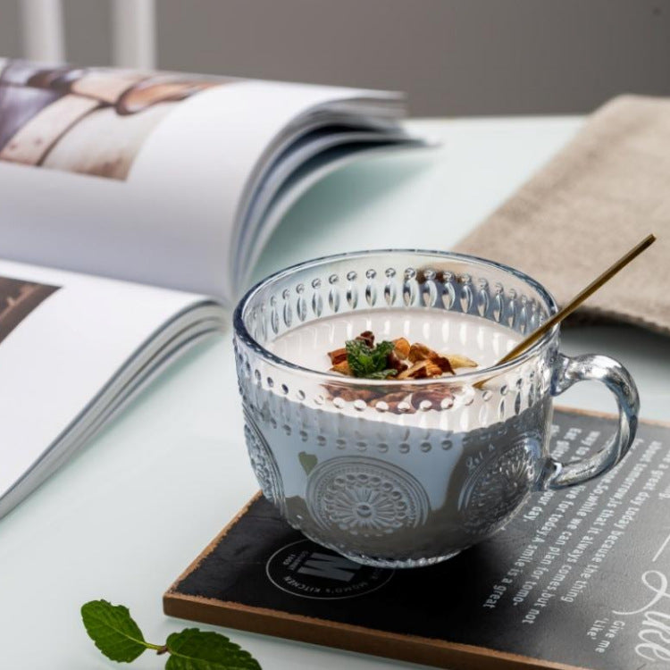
How long does the glass rim at (398,382) measure from end to end? 104 millimeters
Check whether the width of the embossed glass mug at (409,443) is under 92 millimeters. no
distance from camera to the embossed glass mug at (409,443)? 555 millimeters
